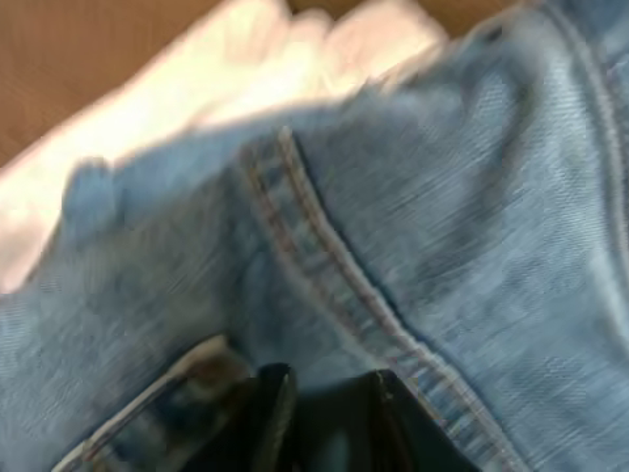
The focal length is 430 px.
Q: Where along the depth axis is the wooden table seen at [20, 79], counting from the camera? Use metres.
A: Approximately 0.231 m.
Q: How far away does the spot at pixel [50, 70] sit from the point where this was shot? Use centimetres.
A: Estimated at 23.3 cm.
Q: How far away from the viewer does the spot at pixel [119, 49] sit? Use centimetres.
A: Roughly 23.8 cm.
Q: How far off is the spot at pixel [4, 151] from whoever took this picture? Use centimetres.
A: I'd estimate 21.4 cm.
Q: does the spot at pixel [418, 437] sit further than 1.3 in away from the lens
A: Yes
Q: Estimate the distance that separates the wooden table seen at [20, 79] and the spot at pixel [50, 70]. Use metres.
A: 0.015 m
